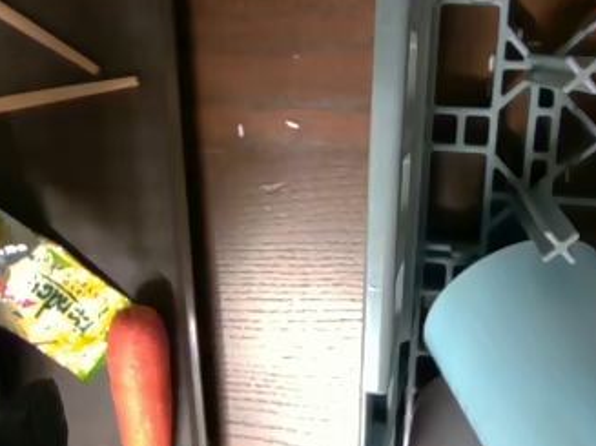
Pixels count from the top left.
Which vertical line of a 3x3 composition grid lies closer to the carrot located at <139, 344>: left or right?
left
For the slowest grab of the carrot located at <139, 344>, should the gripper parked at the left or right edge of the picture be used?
right
